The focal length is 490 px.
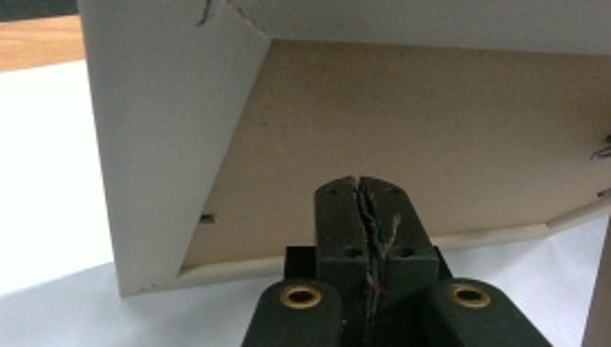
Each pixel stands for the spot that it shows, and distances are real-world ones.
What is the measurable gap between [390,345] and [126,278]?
133mm

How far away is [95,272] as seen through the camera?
22.0 cm

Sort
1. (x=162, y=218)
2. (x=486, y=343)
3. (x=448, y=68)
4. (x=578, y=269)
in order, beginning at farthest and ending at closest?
1. (x=578, y=269)
2. (x=162, y=218)
3. (x=448, y=68)
4. (x=486, y=343)

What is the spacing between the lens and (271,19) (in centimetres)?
6.5

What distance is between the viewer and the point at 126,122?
0.274 feet

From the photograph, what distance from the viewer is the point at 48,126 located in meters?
0.280

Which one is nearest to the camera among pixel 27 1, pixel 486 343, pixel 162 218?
pixel 486 343

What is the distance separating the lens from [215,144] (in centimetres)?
9.8

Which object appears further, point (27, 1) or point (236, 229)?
point (27, 1)

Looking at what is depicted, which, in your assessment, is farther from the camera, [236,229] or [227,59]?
[236,229]

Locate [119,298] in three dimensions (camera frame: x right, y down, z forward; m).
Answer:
(-0.082, 0.056, 0.213)

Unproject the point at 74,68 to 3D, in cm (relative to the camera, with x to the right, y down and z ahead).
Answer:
(-15.2, -6.9, 32.5)

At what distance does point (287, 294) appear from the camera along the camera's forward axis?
0.073 metres

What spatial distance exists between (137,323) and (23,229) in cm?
7.5

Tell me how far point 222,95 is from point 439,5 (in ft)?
0.119

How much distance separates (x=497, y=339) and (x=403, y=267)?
0.84 inches

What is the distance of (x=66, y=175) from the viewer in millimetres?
256

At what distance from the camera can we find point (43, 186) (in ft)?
0.814

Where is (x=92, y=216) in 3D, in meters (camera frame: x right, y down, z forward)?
(-0.106, 0.021, 0.242)

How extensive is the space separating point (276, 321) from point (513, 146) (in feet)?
0.364

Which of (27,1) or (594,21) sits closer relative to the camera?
(594,21)

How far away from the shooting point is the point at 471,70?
10.1 cm

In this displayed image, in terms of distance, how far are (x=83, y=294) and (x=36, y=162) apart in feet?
0.291
